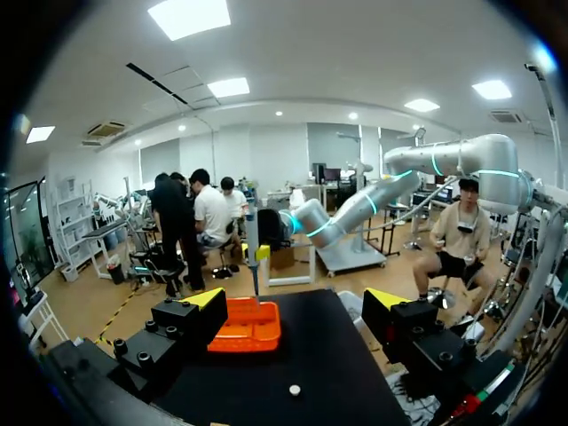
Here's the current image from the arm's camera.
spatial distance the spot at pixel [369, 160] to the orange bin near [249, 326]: 601 cm.
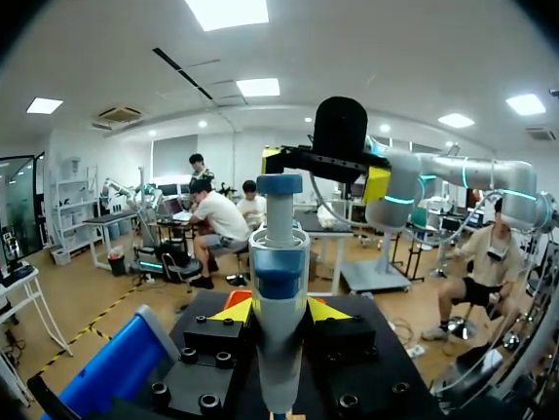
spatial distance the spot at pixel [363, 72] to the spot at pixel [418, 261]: 251 cm.
